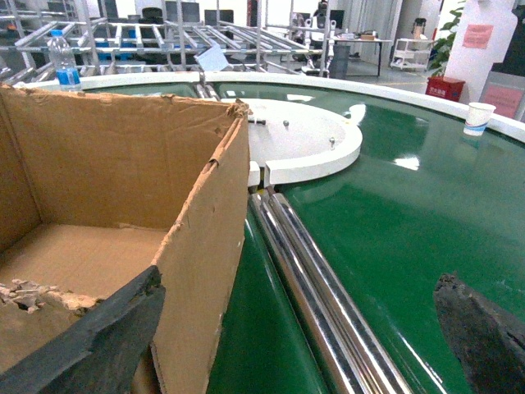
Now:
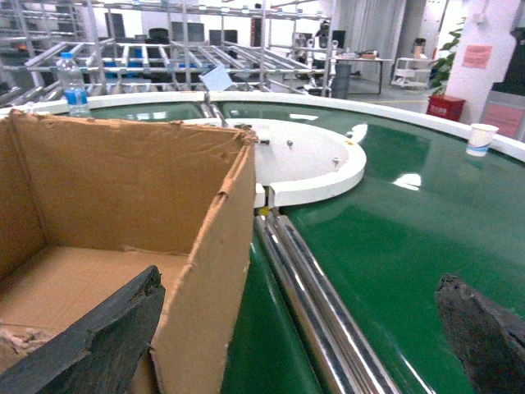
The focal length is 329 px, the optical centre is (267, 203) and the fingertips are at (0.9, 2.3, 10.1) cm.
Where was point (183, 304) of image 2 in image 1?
[173, 261]
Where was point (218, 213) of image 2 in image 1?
[209, 180]
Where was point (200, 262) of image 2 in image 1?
[190, 224]
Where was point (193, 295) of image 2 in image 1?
[183, 255]
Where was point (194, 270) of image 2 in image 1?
[182, 230]
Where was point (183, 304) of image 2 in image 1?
[173, 262]
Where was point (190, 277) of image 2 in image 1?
[179, 237]
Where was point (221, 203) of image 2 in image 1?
[212, 169]
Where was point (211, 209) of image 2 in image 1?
[201, 175]
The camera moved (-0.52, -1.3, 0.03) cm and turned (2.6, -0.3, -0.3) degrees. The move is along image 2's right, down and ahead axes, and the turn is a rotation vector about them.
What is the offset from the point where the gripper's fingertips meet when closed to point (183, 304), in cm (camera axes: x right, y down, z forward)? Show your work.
Same point in image 1: (173, 261)
Lens distortion: small
With the camera's turn undone = (173, 261) rotated by (-2.6, 0.3, 0.3) degrees = (174, 276)
Disparity in y = 276 - 304 = -28 px
Pixels from centre = 276 - 203 = 73 px
Depth = (focal length · move down - pixels from centre · move ahead) / disparity = (329 · (-1.3) - 73 · 0.03) / (-28) = (-427.7 - 2.19) / (-28) = -429.89 / (-28) = 15.4 cm
Right of the camera = (x - centre x) · depth / focal length = (183 - 267) · 15.4 / 329 = -3.9 cm
Down from the camera = (y - centre y) · depth / focal length = (304 - 203) · 15.4 / 329 = 4.7 cm
Offset = (right, down, depth) - fingertips = (-3.9, 4.7, 15.4) - (0.9, 2.3, 10.1) = (-4.8, 2.4, 5.3) cm
Between the fingers? no
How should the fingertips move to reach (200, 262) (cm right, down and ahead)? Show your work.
Same point in image 1: (190, 224)
Lens distortion: small
With the camera's turn undone = (190, 224) rotated by (-2.6, 0.3, 0.3) degrees = (191, 239)
Disparity in y = 239 - 262 = -23 px
Pixels from centre = 239 - 203 = 36 px
Depth = (focal length · move down - pixels from centre · move ahead) / disparity = (329 · (-1.3) - 36 · 0.03) / (-23) = (-427.7 - 1.08) / (-23) = -428.78 / (-23) = 18.6 cm
Right of the camera = (x - centre x) · depth / focal length = (200 - 267) · 18.6 / 329 = -3.8 cm
Down from the camera = (y - centre y) · depth / focal length = (262 - 203) · 18.6 / 329 = 3.3 cm
Offset = (right, down, depth) - fingertips = (-3.8, 3.3, 18.6) - (0.9, 2.3, 10.1) = (-4.7, 1.0, 8.5) cm
Between the fingers? no
